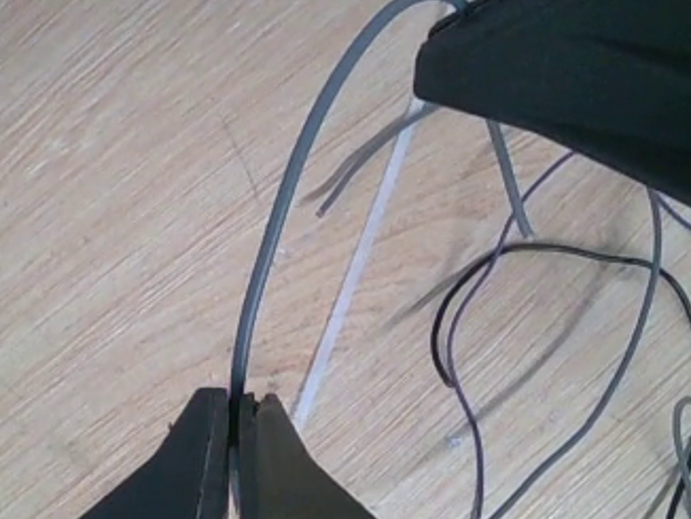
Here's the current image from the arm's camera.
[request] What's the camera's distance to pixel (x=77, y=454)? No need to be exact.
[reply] About 11 inches.
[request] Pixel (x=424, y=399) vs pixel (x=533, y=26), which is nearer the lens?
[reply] Pixel (x=533, y=26).
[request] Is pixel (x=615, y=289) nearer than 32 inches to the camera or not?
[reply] Yes.
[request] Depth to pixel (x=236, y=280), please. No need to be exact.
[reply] About 12 inches.
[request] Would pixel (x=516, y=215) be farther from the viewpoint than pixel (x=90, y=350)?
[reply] Yes.
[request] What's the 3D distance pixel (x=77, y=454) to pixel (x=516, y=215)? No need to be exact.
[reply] About 8 inches.
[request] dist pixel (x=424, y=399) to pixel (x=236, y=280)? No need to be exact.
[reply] About 3 inches.
